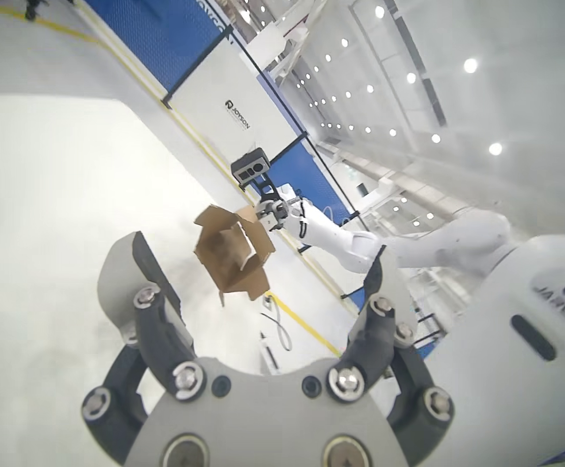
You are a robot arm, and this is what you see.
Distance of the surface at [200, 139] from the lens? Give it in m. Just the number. 2.76
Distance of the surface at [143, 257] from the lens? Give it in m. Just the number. 0.09
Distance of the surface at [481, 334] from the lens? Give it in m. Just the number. 0.32
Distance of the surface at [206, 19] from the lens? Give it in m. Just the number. 2.14
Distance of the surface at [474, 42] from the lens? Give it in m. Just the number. 2.94
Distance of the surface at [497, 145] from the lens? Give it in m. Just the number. 3.69
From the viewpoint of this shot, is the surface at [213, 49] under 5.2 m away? yes
